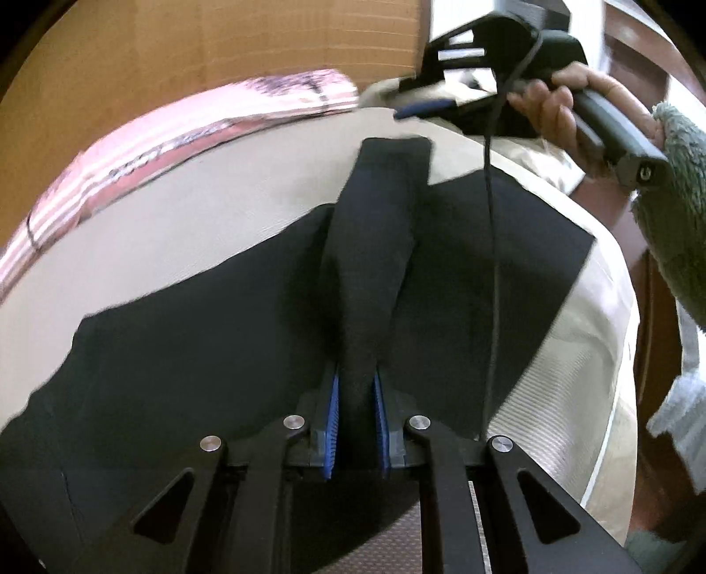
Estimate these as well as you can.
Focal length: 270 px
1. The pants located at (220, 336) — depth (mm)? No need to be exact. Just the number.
159
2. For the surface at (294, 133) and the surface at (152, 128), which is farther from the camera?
surface at (294, 133)
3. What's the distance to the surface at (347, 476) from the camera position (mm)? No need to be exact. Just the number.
111
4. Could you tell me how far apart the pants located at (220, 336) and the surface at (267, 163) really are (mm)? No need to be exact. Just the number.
258
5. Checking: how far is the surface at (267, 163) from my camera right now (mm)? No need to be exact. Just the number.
315
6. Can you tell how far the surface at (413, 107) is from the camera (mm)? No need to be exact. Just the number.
201
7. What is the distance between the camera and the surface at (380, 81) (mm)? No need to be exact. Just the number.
541
